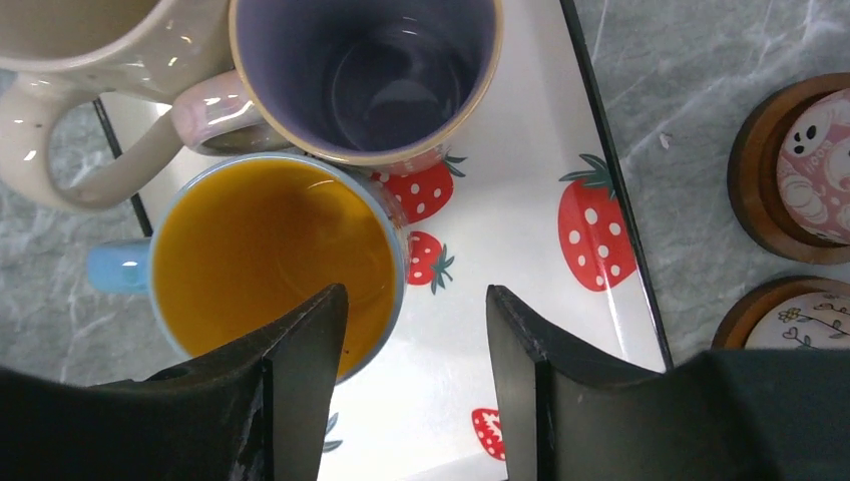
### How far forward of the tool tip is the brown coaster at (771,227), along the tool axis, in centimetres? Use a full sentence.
Moving straight along its axis, the tool tip reaches the level of the brown coaster at (771,227) after 8.6 cm.

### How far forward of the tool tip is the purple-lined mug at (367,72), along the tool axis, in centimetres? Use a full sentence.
Moving straight along its axis, the tool tip reaches the level of the purple-lined mug at (367,72) after 14.6 cm.

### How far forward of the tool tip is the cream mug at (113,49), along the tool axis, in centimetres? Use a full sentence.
Moving straight along its axis, the tool tip reaches the level of the cream mug at (113,49) after 3.0 cm.

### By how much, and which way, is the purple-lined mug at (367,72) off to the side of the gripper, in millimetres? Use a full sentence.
Measured sideways from the fingers, the position of the purple-lined mug at (367,72) is 32 mm left.

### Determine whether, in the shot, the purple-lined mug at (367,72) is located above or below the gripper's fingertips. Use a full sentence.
In the shot, the purple-lined mug at (367,72) is above the gripper's fingertips.

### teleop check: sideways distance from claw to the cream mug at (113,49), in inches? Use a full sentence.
Compared with the fingertips, the cream mug at (113,49) sits off to the side by 3.1 in left.

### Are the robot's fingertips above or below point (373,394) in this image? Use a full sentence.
The robot's fingertips appear above point (373,394) in the image.

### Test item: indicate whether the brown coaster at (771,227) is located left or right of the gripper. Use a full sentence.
Relative to my fingers, the brown coaster at (771,227) is on my right.

